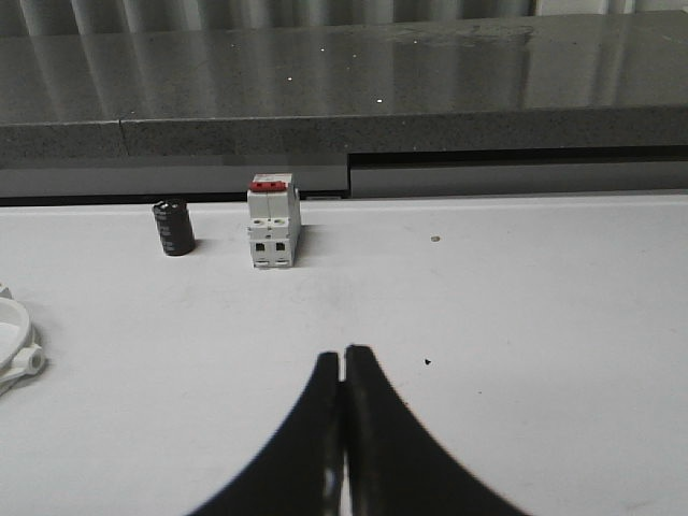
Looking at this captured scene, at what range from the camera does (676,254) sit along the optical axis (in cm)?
46.4

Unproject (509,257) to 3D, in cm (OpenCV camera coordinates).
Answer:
(15.0, 1.1, 47.2)

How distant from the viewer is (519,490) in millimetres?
278

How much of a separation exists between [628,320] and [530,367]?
0.312 ft

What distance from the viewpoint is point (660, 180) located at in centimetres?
57.6

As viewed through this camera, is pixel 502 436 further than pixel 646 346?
No

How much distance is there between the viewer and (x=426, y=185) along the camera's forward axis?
591 mm

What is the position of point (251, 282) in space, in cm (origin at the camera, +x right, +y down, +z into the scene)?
(-7.7, 3.2, 45.7)

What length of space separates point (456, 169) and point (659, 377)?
0.991 ft

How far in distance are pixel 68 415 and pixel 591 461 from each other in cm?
31.2

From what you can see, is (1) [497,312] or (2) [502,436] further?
(1) [497,312]

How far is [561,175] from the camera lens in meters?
0.578

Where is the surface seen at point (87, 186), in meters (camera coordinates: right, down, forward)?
(-0.282, -0.066, 0.594)

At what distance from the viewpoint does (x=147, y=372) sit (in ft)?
1.205

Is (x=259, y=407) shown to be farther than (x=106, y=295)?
No

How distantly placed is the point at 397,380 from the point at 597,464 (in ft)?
0.400

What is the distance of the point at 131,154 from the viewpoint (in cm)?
54.5

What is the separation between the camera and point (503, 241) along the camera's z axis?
1.626 ft

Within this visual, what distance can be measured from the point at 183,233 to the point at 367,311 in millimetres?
194

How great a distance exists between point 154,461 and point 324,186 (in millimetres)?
354

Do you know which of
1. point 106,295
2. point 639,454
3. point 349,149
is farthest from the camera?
point 349,149

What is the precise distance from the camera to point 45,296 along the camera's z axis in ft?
1.488

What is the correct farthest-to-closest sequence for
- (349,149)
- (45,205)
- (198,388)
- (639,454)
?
1. (45,205)
2. (349,149)
3. (198,388)
4. (639,454)
